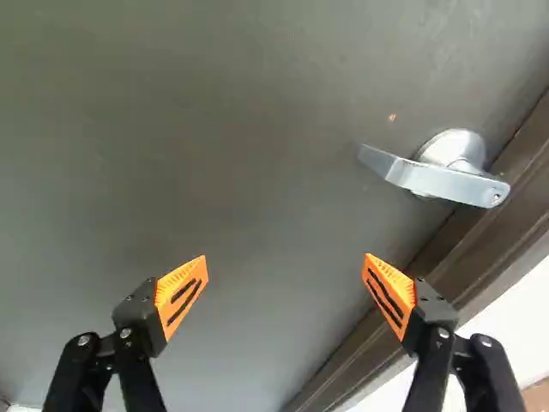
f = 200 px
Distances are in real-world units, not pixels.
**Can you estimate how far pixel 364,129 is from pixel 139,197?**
About 0.254 m.

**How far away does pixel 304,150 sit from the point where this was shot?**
About 0.219 m.

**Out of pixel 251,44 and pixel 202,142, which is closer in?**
Pixel 251,44.

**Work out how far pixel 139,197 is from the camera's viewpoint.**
About 0.226 m.

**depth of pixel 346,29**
About 0.169 m.

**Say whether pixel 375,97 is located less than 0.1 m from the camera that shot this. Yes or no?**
No.

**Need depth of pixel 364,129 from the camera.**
About 0.214 m.

